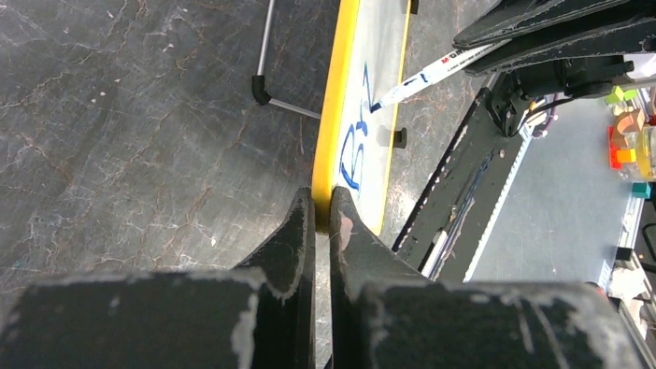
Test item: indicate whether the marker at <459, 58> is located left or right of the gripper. Right!
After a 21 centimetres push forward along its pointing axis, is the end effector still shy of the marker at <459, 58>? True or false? False.
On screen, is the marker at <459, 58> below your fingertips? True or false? False.
